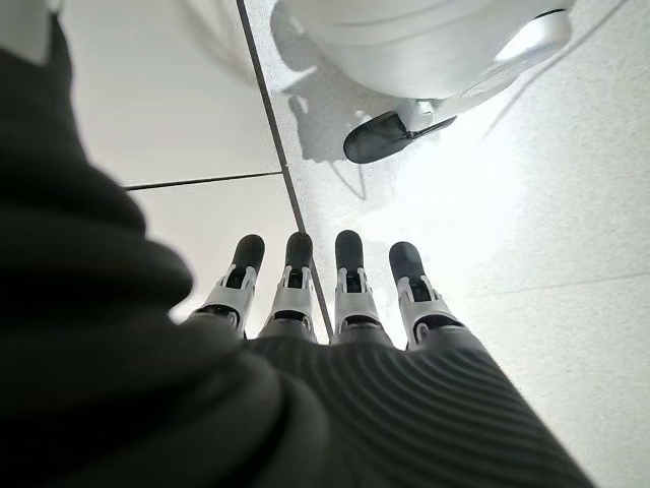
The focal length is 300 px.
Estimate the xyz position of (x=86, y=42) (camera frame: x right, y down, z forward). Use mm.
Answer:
(-147, -141, 207)

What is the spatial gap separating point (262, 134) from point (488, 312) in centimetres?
47.5

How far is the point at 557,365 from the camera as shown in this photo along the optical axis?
19.76 inches

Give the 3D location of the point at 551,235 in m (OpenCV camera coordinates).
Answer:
(0.390, -0.016, 0.463)

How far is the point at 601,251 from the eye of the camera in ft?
1.46

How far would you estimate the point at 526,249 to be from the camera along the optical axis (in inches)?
18.83

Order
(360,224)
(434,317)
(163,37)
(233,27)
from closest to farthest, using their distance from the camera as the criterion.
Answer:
(434,317)
(163,37)
(233,27)
(360,224)

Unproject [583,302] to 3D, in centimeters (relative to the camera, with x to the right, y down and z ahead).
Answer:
(44.7, 8.9, 46.8)

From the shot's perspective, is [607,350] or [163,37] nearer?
[163,37]

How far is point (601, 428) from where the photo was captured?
0.50m

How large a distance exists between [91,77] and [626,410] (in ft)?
2.74

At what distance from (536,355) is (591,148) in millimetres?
335

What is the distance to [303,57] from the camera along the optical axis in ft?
1.67

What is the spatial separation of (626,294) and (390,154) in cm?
41.6

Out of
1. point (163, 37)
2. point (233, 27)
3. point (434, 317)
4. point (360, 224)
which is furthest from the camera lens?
point (360, 224)

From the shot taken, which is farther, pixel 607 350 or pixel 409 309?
pixel 607 350

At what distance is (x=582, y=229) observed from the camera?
1.467 ft

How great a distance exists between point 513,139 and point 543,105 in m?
0.06

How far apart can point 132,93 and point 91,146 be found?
0.224 ft

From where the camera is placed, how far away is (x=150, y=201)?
23.0cm

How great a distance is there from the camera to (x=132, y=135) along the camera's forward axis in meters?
0.23

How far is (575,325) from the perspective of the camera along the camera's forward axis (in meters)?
0.48
